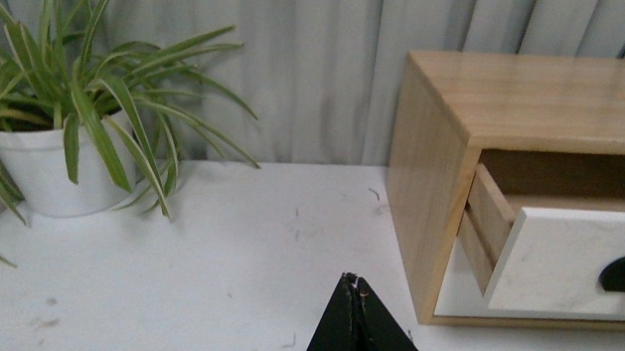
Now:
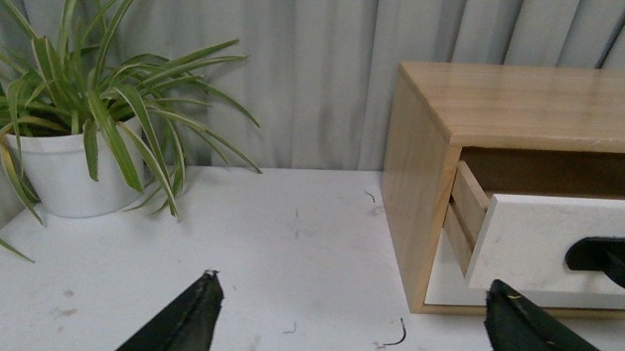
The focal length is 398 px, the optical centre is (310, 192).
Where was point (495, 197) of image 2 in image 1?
[523, 211]
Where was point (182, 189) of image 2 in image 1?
[175, 186]
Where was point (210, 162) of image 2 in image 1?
[205, 156]
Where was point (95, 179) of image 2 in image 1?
[75, 181]
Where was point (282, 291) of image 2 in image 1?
[281, 299]
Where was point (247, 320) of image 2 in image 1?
[243, 332]
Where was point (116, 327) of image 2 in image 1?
[102, 340]
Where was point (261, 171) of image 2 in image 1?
[260, 166]
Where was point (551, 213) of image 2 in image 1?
[588, 229]
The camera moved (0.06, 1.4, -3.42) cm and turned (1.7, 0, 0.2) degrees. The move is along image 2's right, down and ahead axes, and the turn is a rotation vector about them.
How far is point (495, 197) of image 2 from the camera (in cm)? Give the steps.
In image 1: (523, 211)
Lens distortion: small
Corrected for the turn = (523, 211) rotated by (-1.7, 0, -0.2) degrees = (523, 222)
Parallax in x = 523 - 495 = 28 px
Pixels from centre = 523 - 310 = 213 px
Depth = (focal length * move right - pixels from centre * move ahead) / parallax = (398 * 0.06 - 213 * (-3.42)) / 28 = (23.88 - (-728.46)) / 28 = 752.34 / 28 = 26.9 cm
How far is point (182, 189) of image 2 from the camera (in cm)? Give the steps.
In image 1: (175, 186)
Lens distortion: small
Corrected for the turn = (175, 186) rotated by (-1.7, 0, -0.2) degrees = (175, 198)
Parallax in y = 198 - 189 = 9 px, too small to triangulate
Estimated depth: about 61.3 cm
